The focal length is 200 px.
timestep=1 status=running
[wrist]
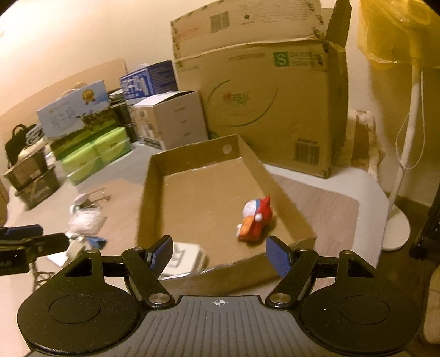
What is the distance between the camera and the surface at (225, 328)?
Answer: 4.6 centimeters
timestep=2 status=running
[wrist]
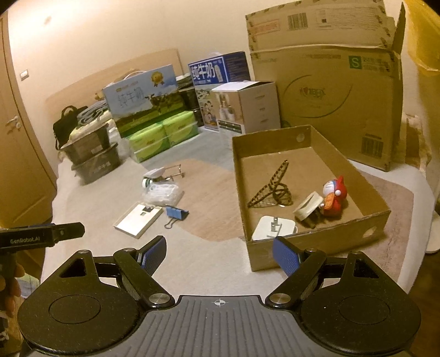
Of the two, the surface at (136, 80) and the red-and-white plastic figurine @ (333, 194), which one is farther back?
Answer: The surface at (136, 80)
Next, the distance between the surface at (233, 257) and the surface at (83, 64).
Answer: 191.7 centimeters
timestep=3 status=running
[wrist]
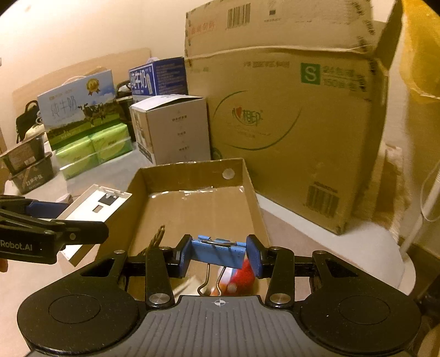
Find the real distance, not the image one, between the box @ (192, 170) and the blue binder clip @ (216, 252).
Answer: 29.6 centimeters
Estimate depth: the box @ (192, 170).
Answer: 40.4 centimeters
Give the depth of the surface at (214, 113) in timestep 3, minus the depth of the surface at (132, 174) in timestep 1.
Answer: -15.2 centimeters
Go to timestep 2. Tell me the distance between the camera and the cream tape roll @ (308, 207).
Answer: 29.6 centimeters
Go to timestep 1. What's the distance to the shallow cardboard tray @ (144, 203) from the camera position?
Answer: 33.1 centimeters
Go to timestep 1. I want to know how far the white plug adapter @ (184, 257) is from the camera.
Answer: 26.0 centimeters
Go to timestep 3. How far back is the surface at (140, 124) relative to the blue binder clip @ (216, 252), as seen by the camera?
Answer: 25.8 centimeters
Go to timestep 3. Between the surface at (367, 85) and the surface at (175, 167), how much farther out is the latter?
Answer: 22.8 centimeters
